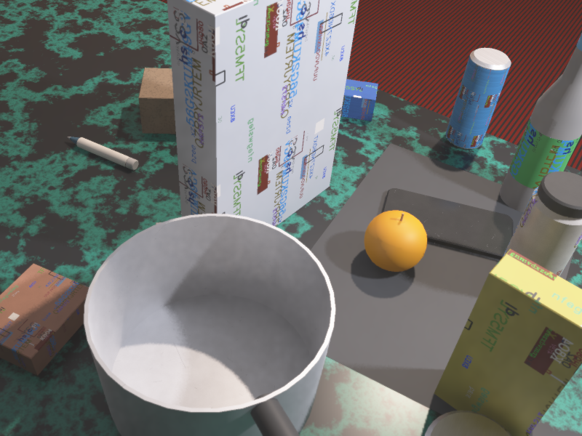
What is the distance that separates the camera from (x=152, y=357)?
0.576m

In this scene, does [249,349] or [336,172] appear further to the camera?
[336,172]

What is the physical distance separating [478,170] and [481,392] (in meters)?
0.382

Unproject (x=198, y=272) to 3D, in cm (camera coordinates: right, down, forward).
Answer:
(-9.2, 5.4, 60.9)

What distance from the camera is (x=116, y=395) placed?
454 mm

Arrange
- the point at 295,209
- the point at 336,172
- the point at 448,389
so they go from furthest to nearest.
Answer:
the point at 336,172
the point at 295,209
the point at 448,389

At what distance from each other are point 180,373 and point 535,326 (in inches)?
12.32

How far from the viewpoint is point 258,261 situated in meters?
0.593

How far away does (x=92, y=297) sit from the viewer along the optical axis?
0.489 m

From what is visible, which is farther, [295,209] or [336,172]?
[336,172]

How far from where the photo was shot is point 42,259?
0.659 m

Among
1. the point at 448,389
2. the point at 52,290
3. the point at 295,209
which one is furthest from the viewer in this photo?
the point at 295,209

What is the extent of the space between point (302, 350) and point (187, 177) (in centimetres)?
20.6

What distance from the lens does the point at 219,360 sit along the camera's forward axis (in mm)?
580

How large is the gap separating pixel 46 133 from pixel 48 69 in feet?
0.545

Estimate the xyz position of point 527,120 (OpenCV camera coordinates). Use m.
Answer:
(0.923, -0.382, 2.378)

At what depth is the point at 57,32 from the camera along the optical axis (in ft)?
3.326

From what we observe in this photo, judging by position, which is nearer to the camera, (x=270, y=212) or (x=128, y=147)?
(x=270, y=212)

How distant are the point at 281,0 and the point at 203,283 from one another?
0.286 meters

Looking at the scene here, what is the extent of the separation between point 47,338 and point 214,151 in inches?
9.00

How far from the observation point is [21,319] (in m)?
0.567

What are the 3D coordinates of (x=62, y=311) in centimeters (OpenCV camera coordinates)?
(-21.7, 8.9, 57.7)

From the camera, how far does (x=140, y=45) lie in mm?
1003
